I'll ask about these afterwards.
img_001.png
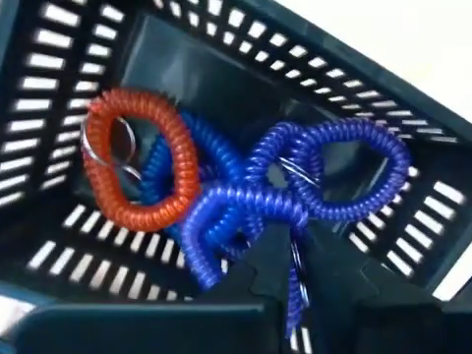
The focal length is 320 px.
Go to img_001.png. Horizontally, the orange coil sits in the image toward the left.
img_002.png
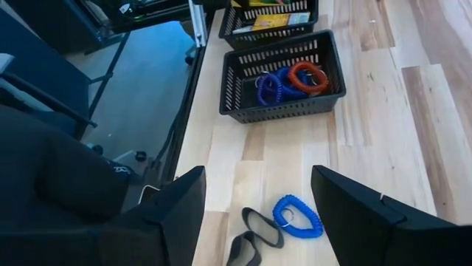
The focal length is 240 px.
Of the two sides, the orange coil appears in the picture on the right.
